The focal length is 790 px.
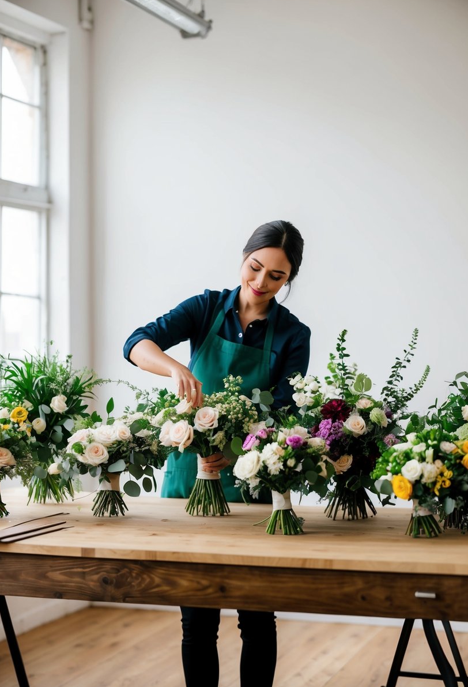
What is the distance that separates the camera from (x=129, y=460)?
2.67 meters

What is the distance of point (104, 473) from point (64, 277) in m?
2.49

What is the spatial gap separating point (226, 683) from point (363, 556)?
199 centimetres

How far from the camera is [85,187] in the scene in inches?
201

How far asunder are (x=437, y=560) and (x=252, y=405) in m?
0.89

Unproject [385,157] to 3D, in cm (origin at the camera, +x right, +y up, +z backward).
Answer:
(87, 107, -451)

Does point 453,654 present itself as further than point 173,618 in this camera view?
No

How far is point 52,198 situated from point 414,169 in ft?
7.38

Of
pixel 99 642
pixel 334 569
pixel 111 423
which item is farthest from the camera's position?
pixel 99 642

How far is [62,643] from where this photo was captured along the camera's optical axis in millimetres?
4296

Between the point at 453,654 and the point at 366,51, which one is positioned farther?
the point at 366,51

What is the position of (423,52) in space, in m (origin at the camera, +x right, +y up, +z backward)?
(1.06, 1.64, -4.42)

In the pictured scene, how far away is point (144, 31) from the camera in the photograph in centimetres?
499

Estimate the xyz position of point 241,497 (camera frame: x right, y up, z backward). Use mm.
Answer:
(28, -591, -3026)

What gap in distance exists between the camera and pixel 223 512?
2.73 m

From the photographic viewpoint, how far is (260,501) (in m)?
3.08

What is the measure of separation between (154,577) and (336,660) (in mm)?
2148

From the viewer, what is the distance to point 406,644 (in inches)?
121

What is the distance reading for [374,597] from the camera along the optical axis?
6.72 ft

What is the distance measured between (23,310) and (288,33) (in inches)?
90.9

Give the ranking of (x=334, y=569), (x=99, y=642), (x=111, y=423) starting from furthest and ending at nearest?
(x=99, y=642) > (x=111, y=423) > (x=334, y=569)

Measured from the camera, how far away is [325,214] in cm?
463
